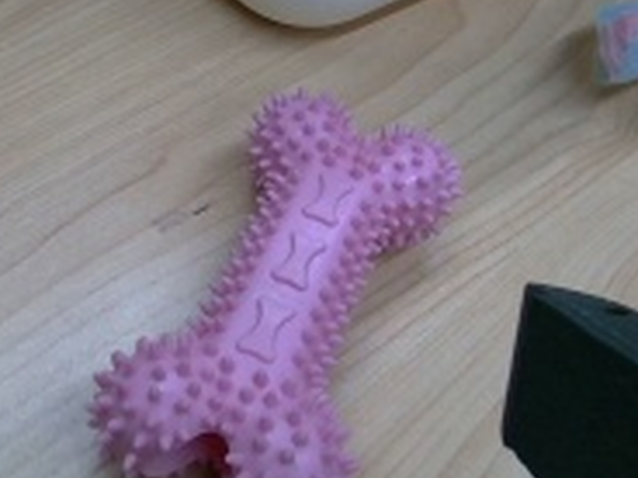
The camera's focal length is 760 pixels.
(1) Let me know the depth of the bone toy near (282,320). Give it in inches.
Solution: Roughly 6.6 in
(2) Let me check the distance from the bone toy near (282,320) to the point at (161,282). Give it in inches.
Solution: Roughly 1.9 in
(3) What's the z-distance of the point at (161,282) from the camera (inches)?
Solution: Roughly 7.9 in
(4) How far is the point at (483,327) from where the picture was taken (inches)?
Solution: Roughly 8.5 in
